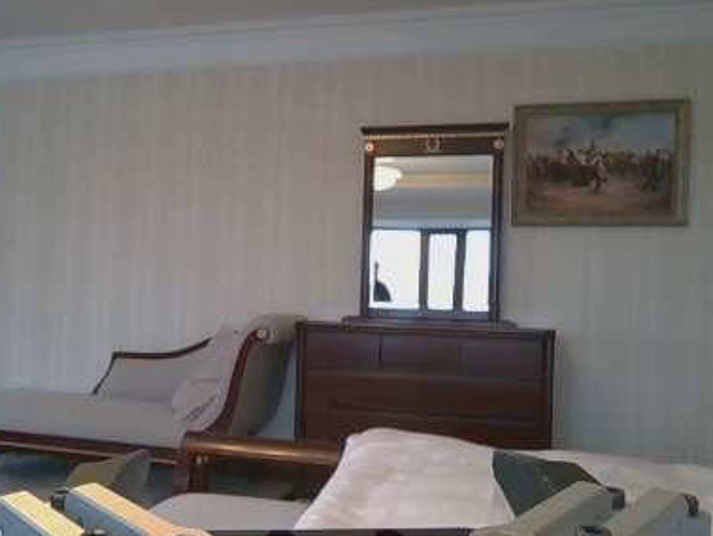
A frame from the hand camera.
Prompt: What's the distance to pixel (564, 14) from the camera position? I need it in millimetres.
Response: The depth is 3790 millimetres.

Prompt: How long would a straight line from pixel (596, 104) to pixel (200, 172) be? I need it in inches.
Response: Approximately 80.5 inches.

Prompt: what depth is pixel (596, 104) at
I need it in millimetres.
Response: It's about 3743 millimetres away.

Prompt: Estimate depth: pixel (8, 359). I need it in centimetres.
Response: 417.1 centimetres, roughly.

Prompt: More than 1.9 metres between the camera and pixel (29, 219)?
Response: yes

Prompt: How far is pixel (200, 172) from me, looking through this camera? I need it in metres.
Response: That's 4.048 metres.

